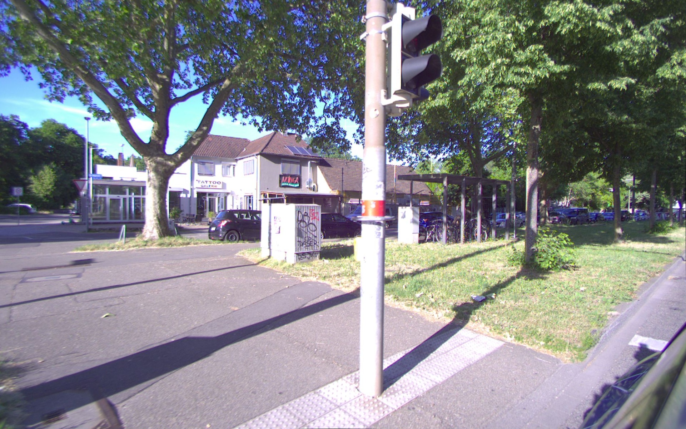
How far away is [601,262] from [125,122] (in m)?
14.8

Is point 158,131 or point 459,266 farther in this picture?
point 158,131

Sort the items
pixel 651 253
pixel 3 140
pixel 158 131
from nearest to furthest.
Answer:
pixel 651 253, pixel 158 131, pixel 3 140

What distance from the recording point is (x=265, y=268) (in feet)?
26.1

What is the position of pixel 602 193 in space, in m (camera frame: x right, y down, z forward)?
(59.51, -3.75, 79.84)

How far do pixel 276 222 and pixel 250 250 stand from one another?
2288 millimetres

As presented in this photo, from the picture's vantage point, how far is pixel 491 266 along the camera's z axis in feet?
28.8

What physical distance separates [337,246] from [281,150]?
81.7 feet

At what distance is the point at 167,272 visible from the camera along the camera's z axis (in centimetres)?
739

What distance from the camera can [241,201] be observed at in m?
36.9

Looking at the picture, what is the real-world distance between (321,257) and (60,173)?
224 ft

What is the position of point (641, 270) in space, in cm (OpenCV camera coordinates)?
(676, 130, 792)

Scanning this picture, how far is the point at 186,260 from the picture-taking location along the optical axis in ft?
29.5

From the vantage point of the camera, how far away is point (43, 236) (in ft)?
65.8

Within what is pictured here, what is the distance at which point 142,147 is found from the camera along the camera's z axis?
1284 centimetres

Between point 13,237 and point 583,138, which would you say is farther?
point 13,237

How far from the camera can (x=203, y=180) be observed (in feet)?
123

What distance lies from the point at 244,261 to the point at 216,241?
5394 millimetres

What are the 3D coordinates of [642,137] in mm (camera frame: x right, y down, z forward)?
(11456, -2628, 13338)

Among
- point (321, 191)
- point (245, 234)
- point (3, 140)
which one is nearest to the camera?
point (245, 234)

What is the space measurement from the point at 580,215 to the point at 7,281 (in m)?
45.2

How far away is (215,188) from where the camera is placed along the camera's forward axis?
38.3m

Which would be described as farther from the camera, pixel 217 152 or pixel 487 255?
pixel 217 152
